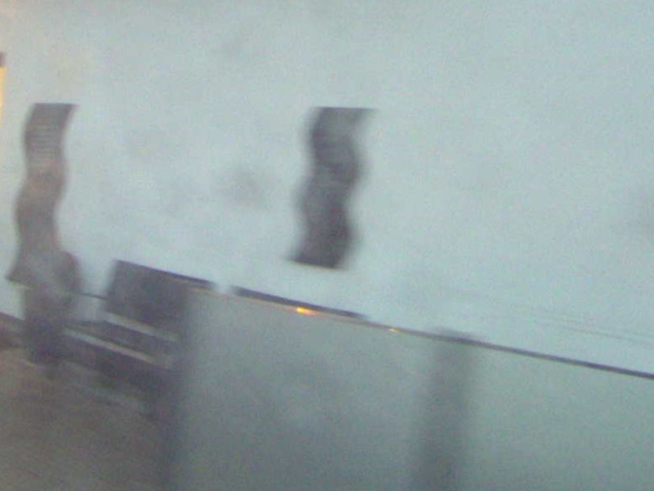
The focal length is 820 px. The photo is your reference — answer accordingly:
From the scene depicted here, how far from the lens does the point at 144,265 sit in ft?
20.6

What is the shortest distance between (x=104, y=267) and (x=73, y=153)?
102 centimetres

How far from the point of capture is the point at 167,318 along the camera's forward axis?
606 cm

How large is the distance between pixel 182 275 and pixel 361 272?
1.48 metres

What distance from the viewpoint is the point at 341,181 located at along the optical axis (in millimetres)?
5412

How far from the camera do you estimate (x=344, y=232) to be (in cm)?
533

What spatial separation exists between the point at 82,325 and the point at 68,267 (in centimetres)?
51

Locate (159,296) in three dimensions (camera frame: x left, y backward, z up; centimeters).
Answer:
(125, -613, -37)

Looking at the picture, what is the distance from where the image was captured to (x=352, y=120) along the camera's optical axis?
541 centimetres

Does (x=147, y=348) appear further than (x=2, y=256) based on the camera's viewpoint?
No

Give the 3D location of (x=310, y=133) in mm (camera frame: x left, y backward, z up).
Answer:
(111, -5578, 719)

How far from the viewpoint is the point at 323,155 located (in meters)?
5.52

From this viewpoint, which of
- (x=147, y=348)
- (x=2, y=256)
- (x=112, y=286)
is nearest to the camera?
(x=147, y=348)

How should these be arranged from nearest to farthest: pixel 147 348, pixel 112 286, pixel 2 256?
pixel 147 348, pixel 112 286, pixel 2 256

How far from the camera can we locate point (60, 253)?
641 cm

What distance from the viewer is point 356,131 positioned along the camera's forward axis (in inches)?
213

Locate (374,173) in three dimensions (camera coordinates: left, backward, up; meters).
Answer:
(-0.29, -5.34, 0.43)

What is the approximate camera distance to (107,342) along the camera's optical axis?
6.12 m

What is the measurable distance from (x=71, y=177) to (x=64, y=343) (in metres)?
1.37

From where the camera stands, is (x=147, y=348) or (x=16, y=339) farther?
(x=16, y=339)

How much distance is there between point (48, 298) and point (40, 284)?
0.13m

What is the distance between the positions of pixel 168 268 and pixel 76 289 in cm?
86

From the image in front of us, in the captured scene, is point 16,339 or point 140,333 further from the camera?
point 16,339
